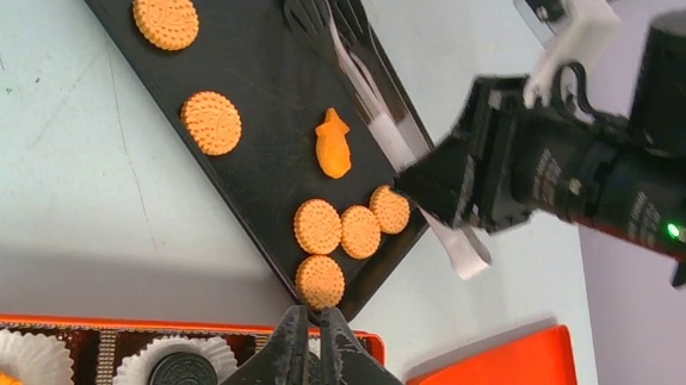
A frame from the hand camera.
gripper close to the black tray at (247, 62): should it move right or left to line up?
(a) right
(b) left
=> (b)
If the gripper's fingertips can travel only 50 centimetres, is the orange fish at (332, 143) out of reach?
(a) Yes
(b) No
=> (b)
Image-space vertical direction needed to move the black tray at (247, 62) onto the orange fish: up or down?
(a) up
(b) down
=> (b)
